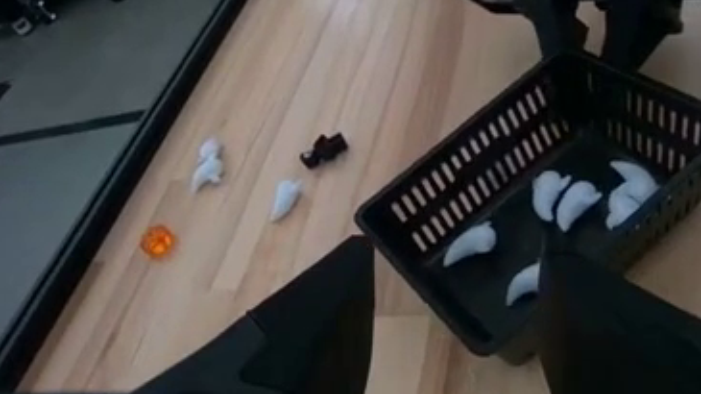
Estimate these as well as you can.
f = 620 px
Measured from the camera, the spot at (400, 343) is 32.4 cm away.
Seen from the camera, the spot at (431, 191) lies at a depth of 35.4 cm.
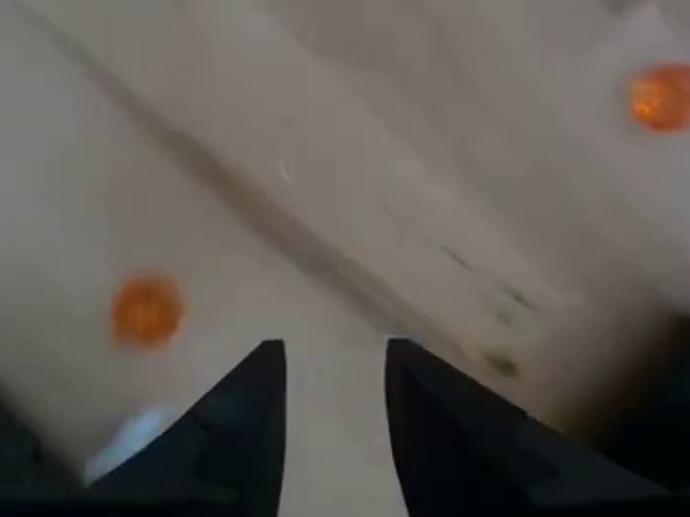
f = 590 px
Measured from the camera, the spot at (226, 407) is 7.3 cm away.
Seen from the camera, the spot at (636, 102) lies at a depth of 22.1 cm.
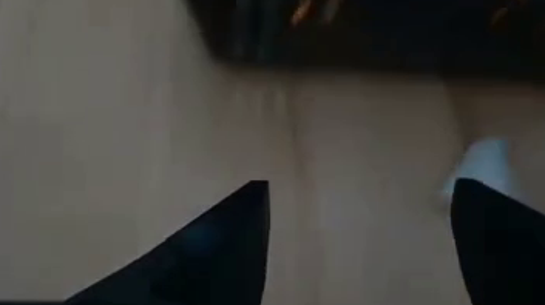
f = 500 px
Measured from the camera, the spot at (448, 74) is 15.8 cm away.
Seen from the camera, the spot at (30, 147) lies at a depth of 13.9 cm.
